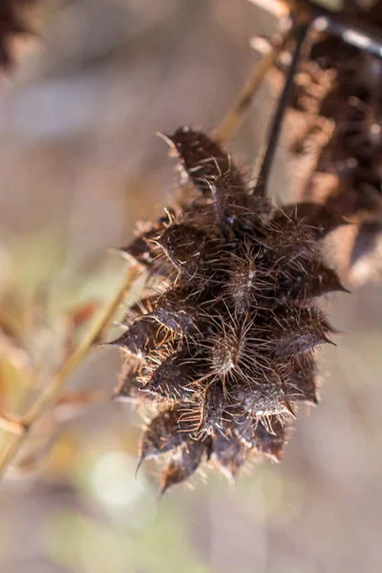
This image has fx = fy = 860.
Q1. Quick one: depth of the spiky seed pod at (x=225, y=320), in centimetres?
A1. 9.6 cm.

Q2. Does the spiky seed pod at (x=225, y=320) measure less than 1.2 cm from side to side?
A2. No.

